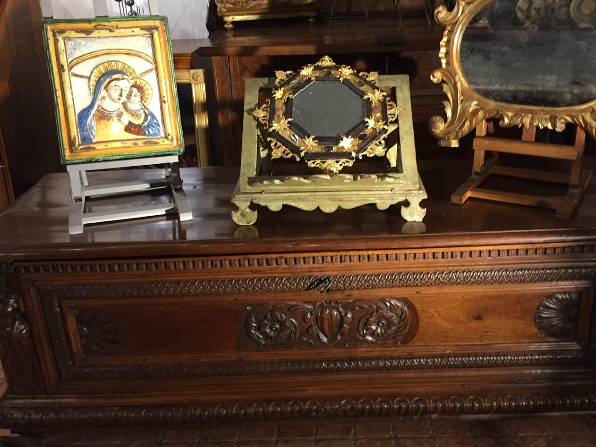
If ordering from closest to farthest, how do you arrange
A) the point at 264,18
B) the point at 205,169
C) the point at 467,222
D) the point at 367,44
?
the point at 467,222 < the point at 205,169 < the point at 367,44 < the point at 264,18

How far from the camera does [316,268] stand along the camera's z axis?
189 centimetres

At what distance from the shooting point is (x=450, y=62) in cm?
201

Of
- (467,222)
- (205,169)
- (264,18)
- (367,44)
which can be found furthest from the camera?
(264,18)

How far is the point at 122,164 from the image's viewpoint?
2.06 meters

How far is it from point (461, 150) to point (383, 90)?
58.6 inches

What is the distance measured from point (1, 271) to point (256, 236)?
0.72 meters

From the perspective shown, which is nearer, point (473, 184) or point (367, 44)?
point (473, 184)

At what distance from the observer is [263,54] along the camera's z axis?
10.2ft

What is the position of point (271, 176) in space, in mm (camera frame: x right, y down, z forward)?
(-78, -138, 1960)

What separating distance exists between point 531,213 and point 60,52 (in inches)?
57.2

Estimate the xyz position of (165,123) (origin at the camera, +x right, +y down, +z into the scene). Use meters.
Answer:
(-0.41, -0.31, 2.06)

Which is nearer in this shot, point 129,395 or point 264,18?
point 129,395

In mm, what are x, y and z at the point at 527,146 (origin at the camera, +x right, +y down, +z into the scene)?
(709, -239, 2020)

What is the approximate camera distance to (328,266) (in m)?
1.89

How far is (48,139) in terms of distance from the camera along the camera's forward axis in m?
4.20

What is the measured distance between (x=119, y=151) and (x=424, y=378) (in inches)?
45.3

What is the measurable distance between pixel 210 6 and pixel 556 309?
8.59 ft

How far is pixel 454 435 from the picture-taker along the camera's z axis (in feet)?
7.02

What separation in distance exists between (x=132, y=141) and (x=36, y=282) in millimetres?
496

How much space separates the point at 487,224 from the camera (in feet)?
6.11

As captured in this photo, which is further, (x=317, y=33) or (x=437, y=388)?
(x=317, y=33)

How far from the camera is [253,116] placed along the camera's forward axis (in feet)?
6.60
